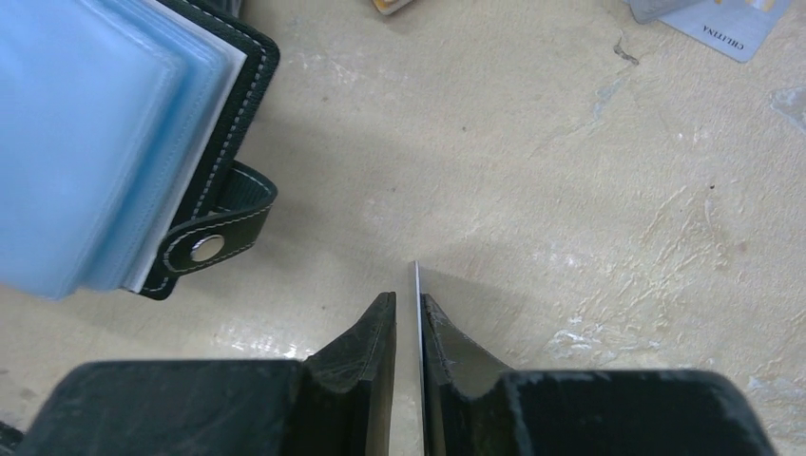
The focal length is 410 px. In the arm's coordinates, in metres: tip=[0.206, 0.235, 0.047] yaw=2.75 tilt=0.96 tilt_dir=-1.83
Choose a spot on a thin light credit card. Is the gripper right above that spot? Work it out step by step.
Thin light credit card: at (417, 286)
Where the gripper would land: (421, 303)
Offset right in the image ~ 0.000 m
Offset up in the image ~ 0.009 m
Image right, in the arm's axes = (cos(yaw), sin(yaw)) = (cos(2.75), sin(2.75)) = (-0.924, 0.382)
Image up, in the arm's axes = (-sin(yaw), cos(yaw)) = (-0.382, -0.924)
Move = offset right * image right + offset up * image up = 0.000 * (-0.924, 0.382) + 0.009 * (-0.382, -0.924) = (-0.003, -0.008) m
Goal = tip + move = (0.206, 0.235) + (-0.003, -0.008) = (0.203, 0.227) m
Length of the move = sqrt((-0.003)**2 + (-0.008)**2) = 0.009 m
Lined up (within 0.02 m)? 0.009 < 0.02, so yes
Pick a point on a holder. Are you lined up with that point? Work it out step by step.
Holder: at (96, 124)
Where the gripper would land: (421, 303)
Offset right in the image ~ -0.069 m
Offset up in the image ~ 0.049 m
Image right, in the arm's axes = (cos(yaw), sin(yaw)) = (cos(2.75), sin(2.75)) = (-0.924, 0.382)
Image up, in the arm's axes = (-sin(yaw), cos(yaw)) = (-0.382, -0.924)
Move = offset right * image right + offset up * image up = -0.069 * (-0.924, 0.382) + 0.049 * (-0.382, -0.924) = (0.045, -0.072) m
Goal = tip + move = (0.206, 0.235) + (0.045, -0.072) = (0.251, 0.163) m
Length of the move = sqrt(0.045**2 + (-0.072)**2) = 0.085 m
Lined up (within 0.02 m)? 0.085 >= 0.02, so no
